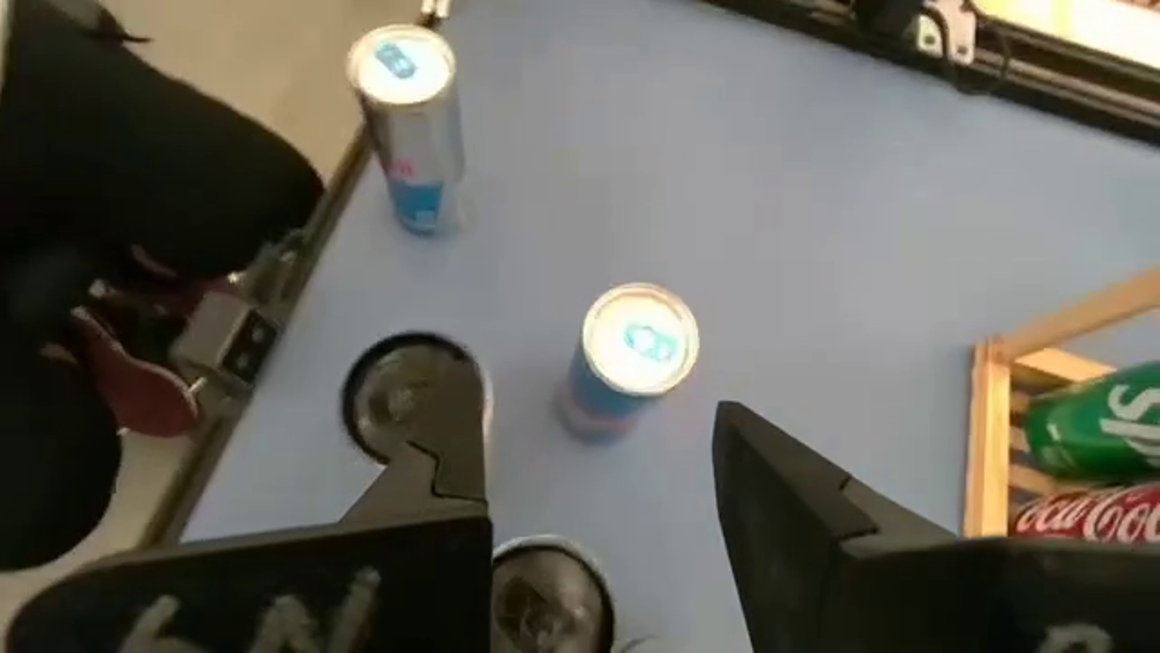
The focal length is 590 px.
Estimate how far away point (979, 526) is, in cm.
36.9
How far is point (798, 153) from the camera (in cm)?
48.4
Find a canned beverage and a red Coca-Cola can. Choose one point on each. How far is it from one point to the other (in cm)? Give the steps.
Canned beverage: pixel (401, 60), depth ≈ 31.1 cm
Red Coca-Cola can: pixel (1110, 514), depth ≈ 31.3 cm
Difference across the image ≈ 45.1 cm
Depth difference = 31.3 − 31.1 = 0.2 cm
Straight-line distance = √(difference across the image² + depth difference²) = √(45.1² + 0.2²) = 45.1 cm
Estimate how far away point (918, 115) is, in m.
0.514
